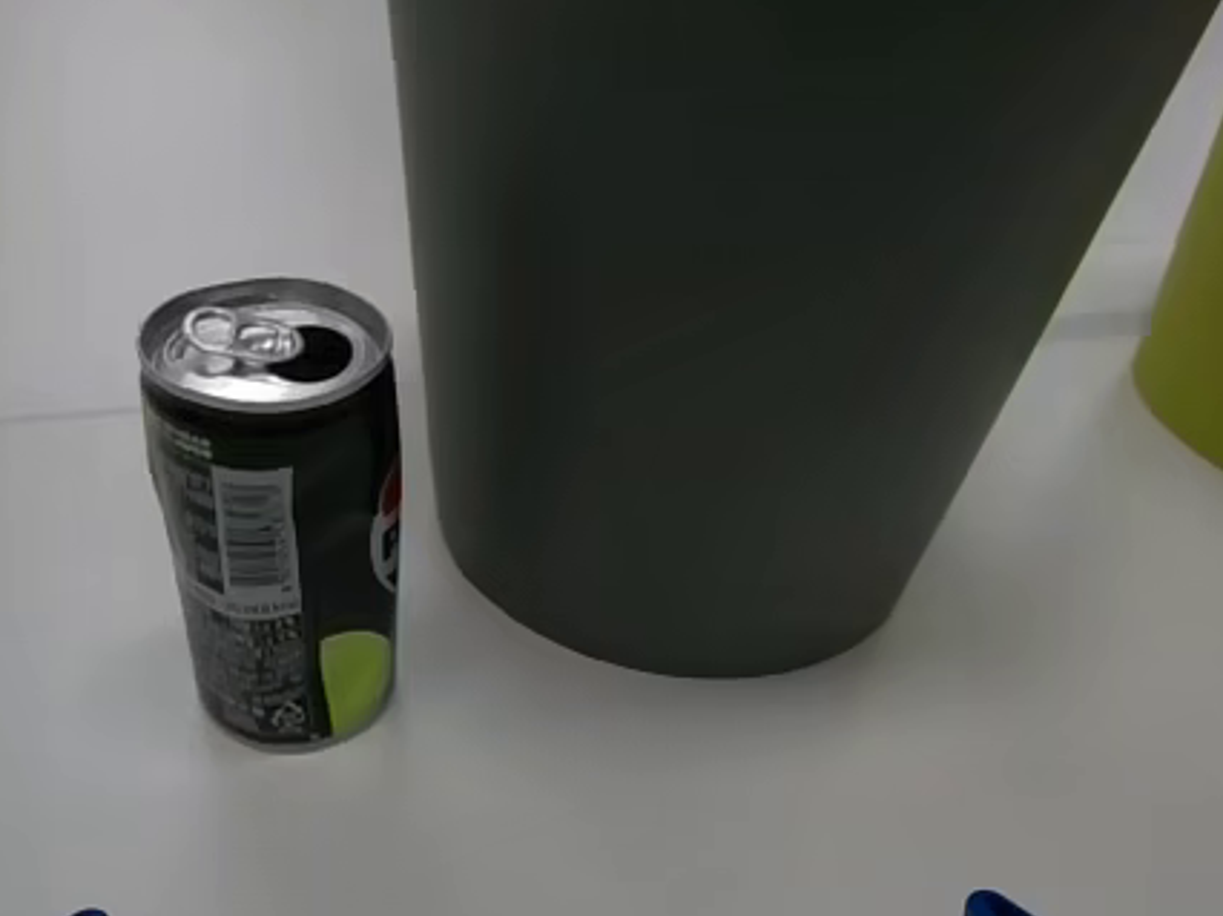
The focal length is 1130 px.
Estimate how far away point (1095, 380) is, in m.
0.467
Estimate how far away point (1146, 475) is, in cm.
42.0
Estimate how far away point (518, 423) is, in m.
0.280
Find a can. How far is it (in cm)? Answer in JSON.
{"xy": [274, 449], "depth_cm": 22.4}
